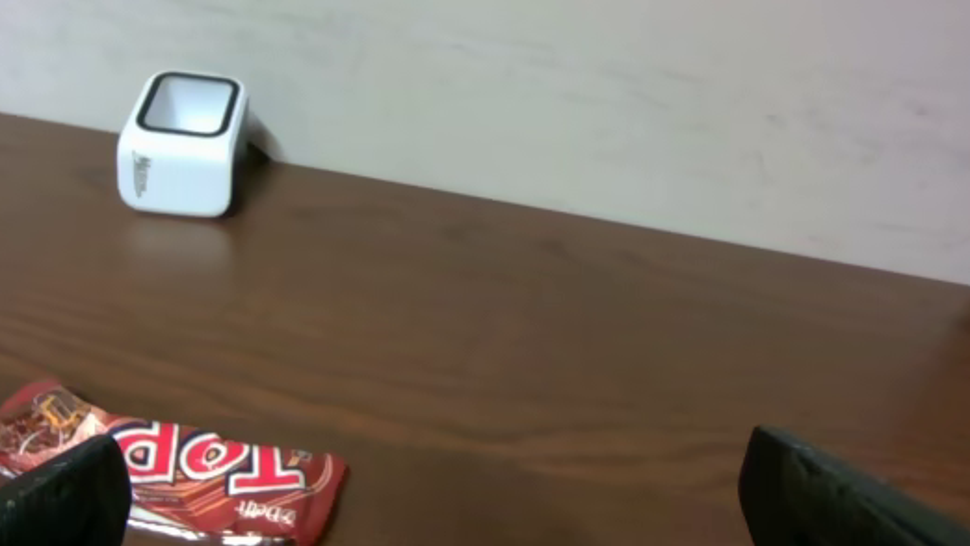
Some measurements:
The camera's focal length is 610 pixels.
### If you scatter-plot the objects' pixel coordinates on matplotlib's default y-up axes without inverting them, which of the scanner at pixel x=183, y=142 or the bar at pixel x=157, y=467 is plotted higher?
The bar

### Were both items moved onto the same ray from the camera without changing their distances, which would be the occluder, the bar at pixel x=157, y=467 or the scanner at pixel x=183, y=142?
The bar

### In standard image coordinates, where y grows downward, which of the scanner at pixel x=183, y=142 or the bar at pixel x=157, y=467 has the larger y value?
The bar

